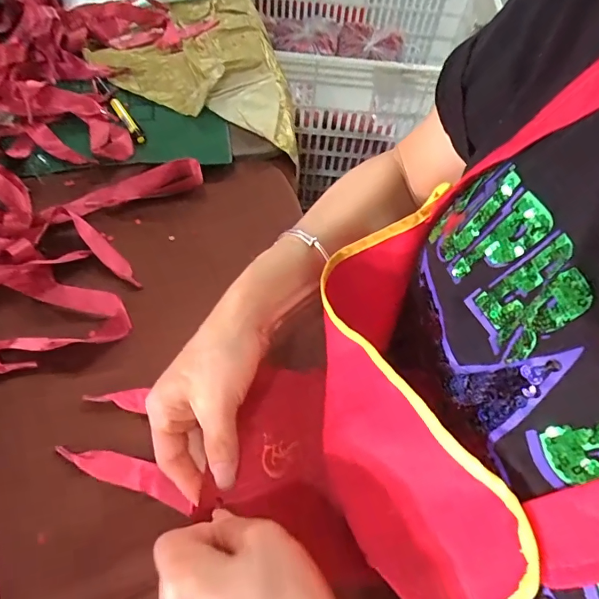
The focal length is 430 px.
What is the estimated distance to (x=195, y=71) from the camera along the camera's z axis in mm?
519

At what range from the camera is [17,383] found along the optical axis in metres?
0.330

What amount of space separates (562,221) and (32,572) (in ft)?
1.175

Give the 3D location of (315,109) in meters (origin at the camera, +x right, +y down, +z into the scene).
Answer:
(0.034, -0.401, 0.899)

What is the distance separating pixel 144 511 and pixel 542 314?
0.922 ft

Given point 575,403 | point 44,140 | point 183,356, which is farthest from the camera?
point 44,140

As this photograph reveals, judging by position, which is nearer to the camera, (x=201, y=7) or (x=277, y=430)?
(x=277, y=430)

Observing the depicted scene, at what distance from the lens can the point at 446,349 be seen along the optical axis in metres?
0.192

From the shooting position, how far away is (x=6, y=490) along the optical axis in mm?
297

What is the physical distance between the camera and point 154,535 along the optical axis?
288mm

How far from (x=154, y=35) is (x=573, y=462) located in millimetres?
651

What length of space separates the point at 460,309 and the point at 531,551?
92mm

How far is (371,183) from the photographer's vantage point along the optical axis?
0.317 metres

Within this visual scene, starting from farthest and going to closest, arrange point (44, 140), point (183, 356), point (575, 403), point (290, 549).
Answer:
point (44, 140)
point (183, 356)
point (290, 549)
point (575, 403)

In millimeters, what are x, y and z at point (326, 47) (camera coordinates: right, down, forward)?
(70, -652, 1100)

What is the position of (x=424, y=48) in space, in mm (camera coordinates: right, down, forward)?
(362, -726, 1230)

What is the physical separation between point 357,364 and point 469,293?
63 millimetres

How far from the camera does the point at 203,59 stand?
1.772ft

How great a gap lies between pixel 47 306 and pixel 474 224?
13.72 inches

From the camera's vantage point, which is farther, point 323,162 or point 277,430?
point 323,162

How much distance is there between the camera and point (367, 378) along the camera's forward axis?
8.16 inches

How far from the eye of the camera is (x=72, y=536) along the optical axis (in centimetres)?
28.8

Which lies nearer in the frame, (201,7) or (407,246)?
(407,246)
